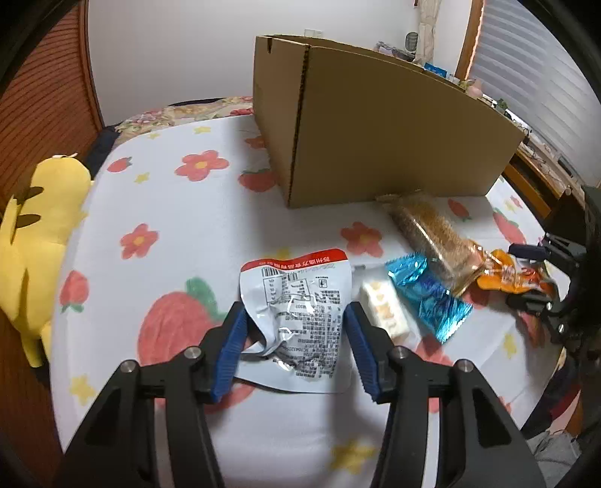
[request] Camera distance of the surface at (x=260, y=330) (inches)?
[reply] 4.4
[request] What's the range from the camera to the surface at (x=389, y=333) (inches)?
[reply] 4.5
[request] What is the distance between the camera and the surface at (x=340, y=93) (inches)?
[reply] 4.2
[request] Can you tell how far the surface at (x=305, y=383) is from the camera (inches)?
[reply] 4.1
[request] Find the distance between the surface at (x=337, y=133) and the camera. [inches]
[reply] 5.2
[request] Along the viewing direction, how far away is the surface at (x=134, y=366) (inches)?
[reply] 2.4
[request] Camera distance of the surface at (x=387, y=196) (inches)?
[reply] 7.5
